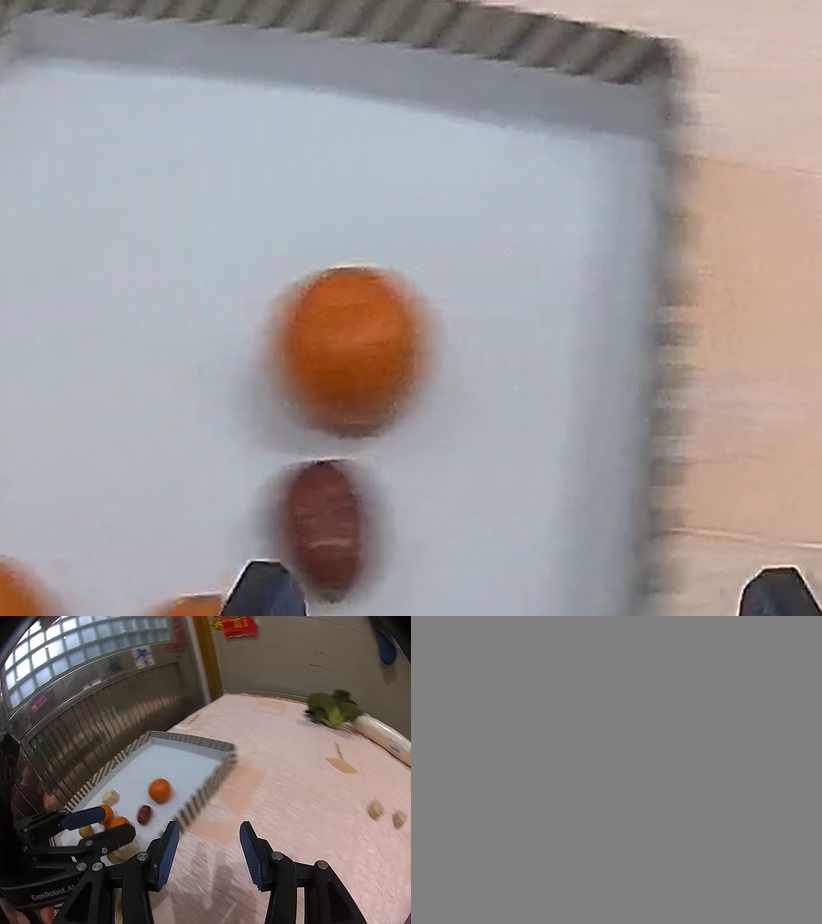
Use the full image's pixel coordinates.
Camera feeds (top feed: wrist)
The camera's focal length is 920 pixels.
- the dark red date at <327, 524> - width: 0.019 m.
- the dark red date at <327, 524> len: 0.028 m.
